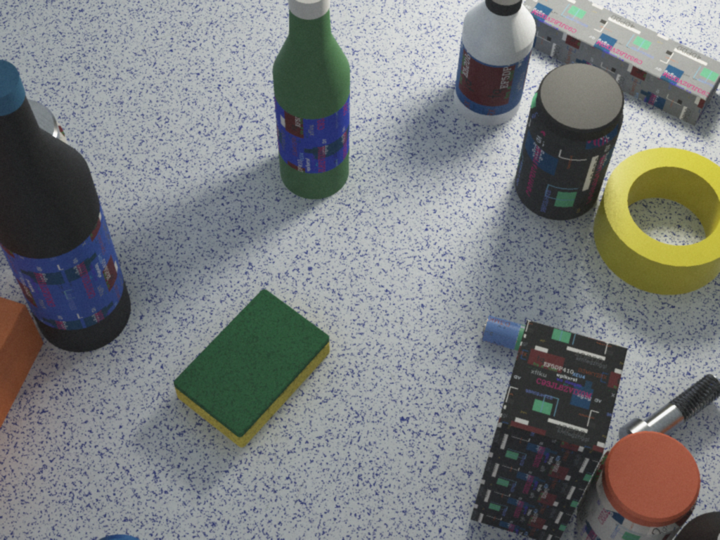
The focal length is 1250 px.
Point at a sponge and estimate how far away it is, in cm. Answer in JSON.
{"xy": [252, 367], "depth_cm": 95.8}
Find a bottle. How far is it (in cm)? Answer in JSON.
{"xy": [312, 103], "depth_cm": 94.9}
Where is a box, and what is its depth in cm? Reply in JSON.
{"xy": [627, 55], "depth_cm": 109.8}
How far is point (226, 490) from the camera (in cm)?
93.9
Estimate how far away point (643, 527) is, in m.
0.836
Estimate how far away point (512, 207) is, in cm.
106.6
